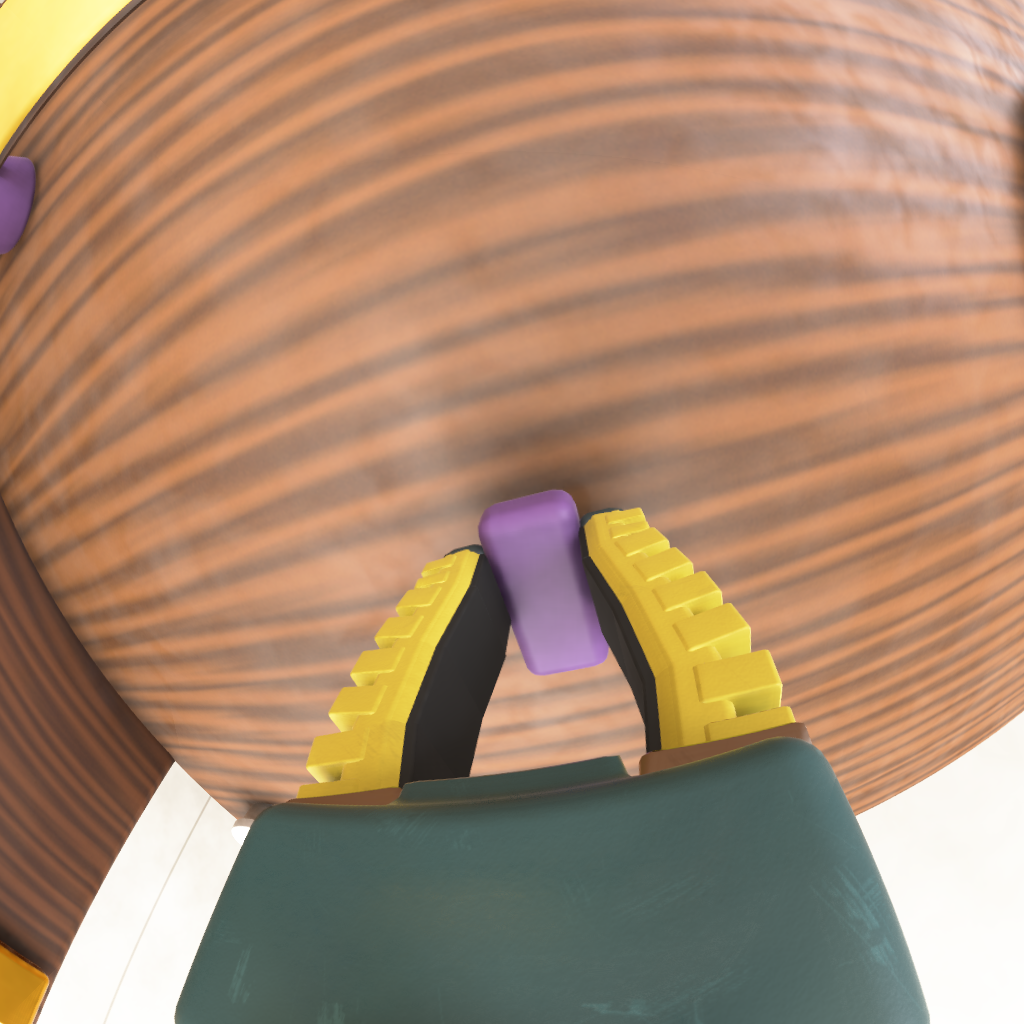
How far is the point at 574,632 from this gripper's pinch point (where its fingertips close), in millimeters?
22

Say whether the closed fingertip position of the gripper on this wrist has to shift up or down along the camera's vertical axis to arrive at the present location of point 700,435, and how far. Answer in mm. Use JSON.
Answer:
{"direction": "up", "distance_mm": 47}

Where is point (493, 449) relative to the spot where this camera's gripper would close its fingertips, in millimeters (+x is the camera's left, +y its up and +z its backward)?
(16, 42, -22)

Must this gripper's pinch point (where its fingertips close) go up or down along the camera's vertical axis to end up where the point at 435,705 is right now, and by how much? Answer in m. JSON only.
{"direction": "down", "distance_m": 0.020}

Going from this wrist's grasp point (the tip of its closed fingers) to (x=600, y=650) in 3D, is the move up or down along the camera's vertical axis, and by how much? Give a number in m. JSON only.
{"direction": "down", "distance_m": 0.026}

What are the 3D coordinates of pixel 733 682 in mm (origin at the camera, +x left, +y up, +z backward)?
(-34, -26, -61)

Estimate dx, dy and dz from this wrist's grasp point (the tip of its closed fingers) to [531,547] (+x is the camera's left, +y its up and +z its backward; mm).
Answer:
(4, 10, 8)

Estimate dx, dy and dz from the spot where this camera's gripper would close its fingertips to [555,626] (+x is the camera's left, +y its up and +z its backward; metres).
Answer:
(-0.004, -0.016, -0.003)

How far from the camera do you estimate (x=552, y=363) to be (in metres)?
0.15

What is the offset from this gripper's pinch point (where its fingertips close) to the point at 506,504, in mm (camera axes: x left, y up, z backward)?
(11, 22, 2)

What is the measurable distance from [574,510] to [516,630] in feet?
0.15

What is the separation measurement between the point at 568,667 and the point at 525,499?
0.196ft

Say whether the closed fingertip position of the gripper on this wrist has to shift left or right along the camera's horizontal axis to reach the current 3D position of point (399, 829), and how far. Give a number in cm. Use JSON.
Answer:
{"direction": "left", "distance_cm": 2.3}

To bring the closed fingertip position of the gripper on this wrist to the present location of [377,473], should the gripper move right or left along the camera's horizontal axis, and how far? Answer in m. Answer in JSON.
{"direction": "left", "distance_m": 0.060}

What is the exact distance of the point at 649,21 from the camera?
0.296 feet

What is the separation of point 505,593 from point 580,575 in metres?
0.02

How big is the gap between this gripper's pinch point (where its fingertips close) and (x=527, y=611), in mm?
12

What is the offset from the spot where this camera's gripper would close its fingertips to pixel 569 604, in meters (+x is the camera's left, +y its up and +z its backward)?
(-0.008, -0.008, 0.001)

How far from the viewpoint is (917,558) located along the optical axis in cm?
16.9

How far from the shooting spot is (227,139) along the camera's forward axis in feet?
0.37
